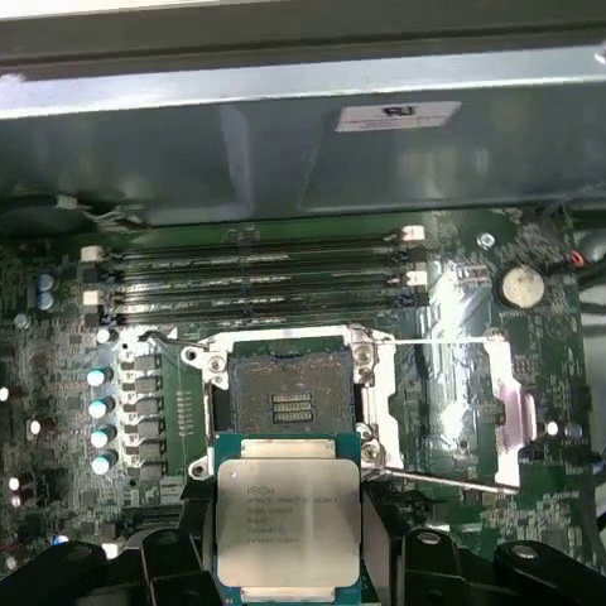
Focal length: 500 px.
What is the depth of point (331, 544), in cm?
14.5
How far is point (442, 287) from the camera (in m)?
0.244
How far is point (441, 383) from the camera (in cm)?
24.3
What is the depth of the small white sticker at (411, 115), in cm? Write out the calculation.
Physical size ≈ 3.1 cm
Endpoints: (339, 120), (454, 113)
Apparent size = sqrt((454 - 339)^2 + (120 - 113)^2) = 115 px
Distance from the camera = focal length * physical size / apparent size = 500 * 3.1 / 115 = 13.5 cm
